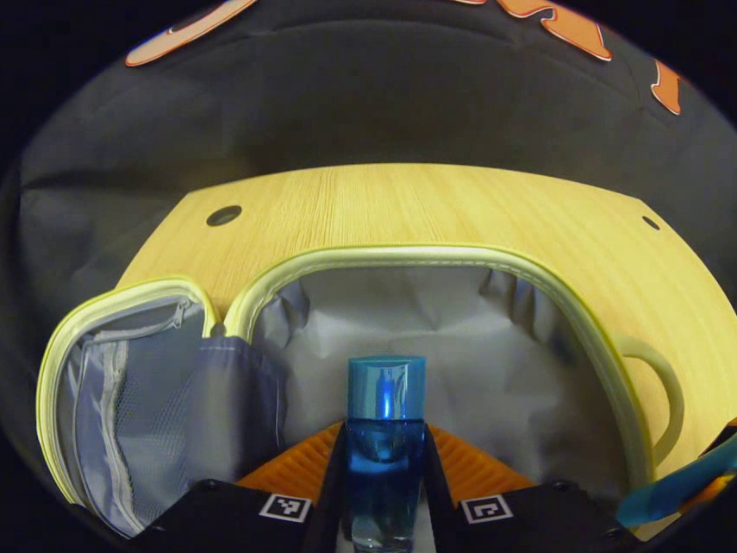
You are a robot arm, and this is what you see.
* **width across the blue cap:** 3.9 centimeters.
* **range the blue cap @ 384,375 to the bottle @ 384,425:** 2.9 centimeters.
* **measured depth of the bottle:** 12.5 centimeters.
